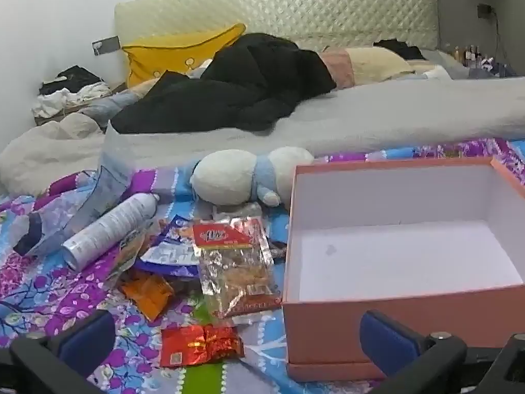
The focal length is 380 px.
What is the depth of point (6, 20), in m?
1.50
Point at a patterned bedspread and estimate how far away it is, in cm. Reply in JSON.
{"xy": [264, 388], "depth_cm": 38.8}
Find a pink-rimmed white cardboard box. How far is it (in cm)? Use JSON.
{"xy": [450, 246], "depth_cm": 52.6}
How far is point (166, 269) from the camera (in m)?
0.53
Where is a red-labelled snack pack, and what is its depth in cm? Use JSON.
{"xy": [236, 264], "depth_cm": 52.9}
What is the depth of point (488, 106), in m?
0.82
